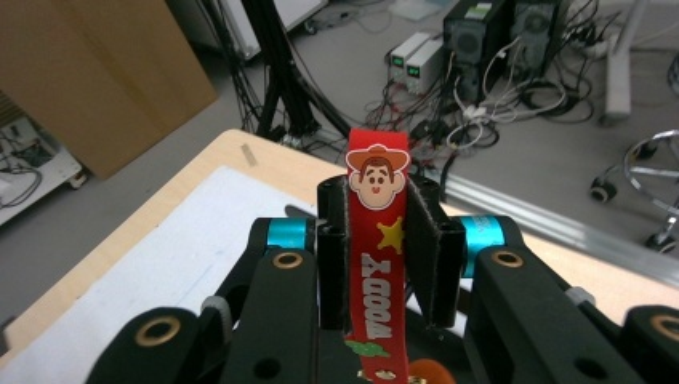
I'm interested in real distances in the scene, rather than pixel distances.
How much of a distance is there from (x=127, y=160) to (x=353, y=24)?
5.081 ft

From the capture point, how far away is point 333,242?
0.076 meters

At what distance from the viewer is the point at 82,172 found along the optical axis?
1647 mm

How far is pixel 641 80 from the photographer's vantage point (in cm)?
137.3

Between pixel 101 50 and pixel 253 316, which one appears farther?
pixel 101 50

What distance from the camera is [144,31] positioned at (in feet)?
4.816

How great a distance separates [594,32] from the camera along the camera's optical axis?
155.4 cm

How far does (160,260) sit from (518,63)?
156.4 centimetres

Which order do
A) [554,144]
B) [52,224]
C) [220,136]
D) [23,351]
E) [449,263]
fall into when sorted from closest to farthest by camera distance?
1. [449,263]
2. [23,351]
3. [220,136]
4. [554,144]
5. [52,224]

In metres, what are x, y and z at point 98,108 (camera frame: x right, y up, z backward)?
(-1.031, 0.358, -1.480)

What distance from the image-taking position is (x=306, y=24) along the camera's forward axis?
91.06 inches

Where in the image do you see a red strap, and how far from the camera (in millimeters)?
(377, 264), 100 millimeters

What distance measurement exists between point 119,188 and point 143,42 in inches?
25.71

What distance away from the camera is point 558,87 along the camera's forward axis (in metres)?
1.406

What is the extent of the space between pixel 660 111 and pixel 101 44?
2142mm

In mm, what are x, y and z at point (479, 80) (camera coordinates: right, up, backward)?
(571, 451, -1411)

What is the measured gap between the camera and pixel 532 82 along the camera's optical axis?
1.454 meters

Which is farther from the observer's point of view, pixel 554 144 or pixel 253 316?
pixel 554 144
